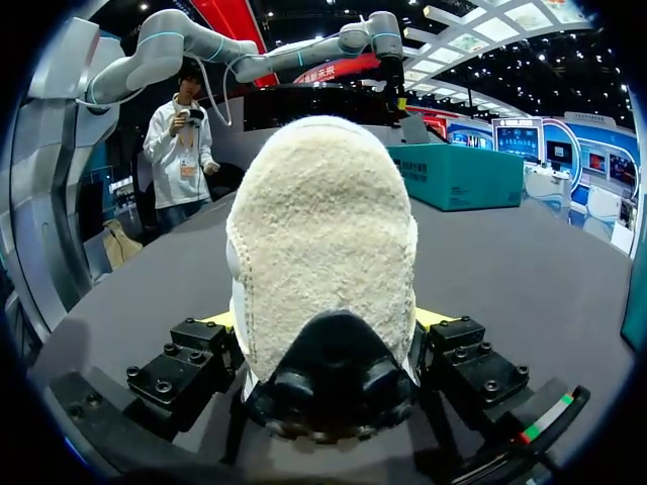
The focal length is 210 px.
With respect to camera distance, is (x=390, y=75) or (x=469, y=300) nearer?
(x=469, y=300)

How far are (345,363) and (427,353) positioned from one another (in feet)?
0.149

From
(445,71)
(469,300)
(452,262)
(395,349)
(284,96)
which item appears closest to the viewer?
(395,349)

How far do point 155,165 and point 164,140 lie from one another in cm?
15.3

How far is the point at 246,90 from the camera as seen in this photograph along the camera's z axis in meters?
2.162

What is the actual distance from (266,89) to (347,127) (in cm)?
287.5

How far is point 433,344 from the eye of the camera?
7.0cm

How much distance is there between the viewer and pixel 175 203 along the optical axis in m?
0.976

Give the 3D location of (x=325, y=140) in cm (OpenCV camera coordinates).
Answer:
(-0.1, -2.6, 5.8)

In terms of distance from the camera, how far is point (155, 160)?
2.760 ft

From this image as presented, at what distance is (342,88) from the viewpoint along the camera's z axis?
89.85 inches

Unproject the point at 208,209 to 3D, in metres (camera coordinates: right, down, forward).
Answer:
(-0.365, -0.070, 0.584)

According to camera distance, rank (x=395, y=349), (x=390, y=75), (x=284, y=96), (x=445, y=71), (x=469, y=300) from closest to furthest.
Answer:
(x=395, y=349) → (x=469, y=300) → (x=390, y=75) → (x=284, y=96) → (x=445, y=71)

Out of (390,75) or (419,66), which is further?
(419,66)

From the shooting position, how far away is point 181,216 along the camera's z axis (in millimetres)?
1011

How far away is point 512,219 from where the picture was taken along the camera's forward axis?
12.75 inches

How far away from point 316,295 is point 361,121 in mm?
2825

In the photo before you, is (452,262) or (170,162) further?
(170,162)

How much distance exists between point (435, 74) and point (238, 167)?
5965 millimetres

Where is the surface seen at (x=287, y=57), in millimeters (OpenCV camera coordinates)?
(-137, -595, 538)

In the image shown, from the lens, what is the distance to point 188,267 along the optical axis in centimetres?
23.8

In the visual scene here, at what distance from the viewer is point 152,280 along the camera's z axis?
0.203 meters

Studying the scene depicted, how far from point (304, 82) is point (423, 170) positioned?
2603 mm
